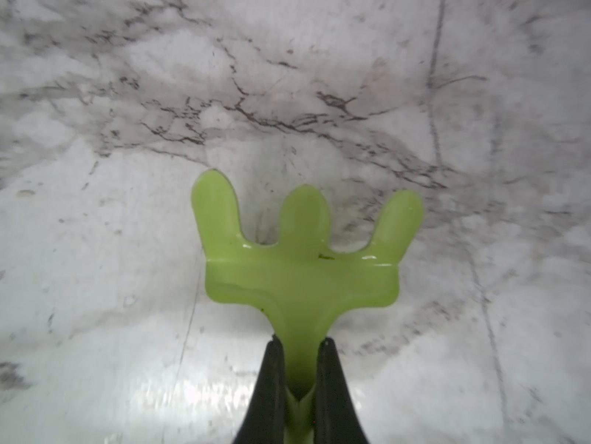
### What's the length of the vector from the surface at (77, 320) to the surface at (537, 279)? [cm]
21.7 centimetres

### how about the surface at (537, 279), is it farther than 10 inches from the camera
No

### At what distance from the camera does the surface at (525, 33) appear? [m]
0.114 metres

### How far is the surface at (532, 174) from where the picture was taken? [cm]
11.8 centimetres

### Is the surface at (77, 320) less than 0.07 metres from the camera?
No

